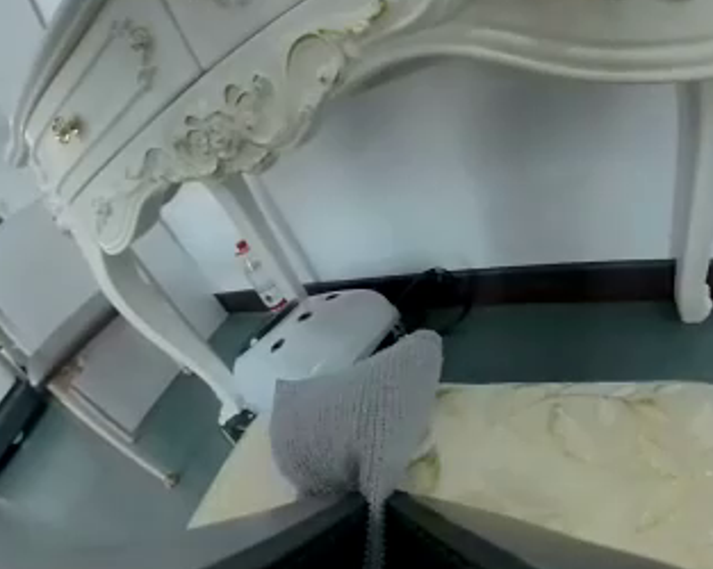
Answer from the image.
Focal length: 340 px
Q1. Where in the image can you see any seat? If it isn't there, say 'skip'.
A1. (632, 458)

